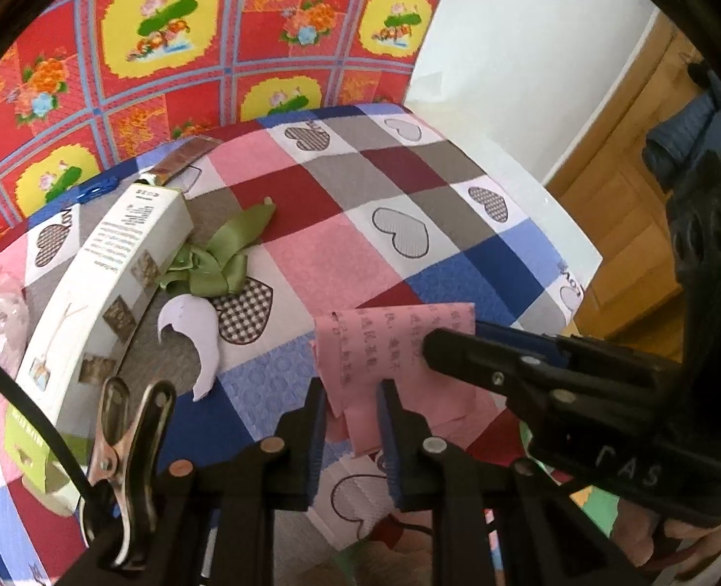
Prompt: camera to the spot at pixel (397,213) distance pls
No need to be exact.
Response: Around 0.27 meters.

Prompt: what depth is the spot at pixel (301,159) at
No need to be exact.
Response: 0.28 meters.

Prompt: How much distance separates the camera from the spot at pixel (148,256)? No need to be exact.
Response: The depth is 0.15 meters.

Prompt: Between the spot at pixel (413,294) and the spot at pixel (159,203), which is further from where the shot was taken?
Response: The spot at pixel (413,294), it's more distant.

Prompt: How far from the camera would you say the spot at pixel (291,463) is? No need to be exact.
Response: Looks like 0.07 meters.

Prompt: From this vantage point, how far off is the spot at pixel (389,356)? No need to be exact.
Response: Depth: 0.12 meters.

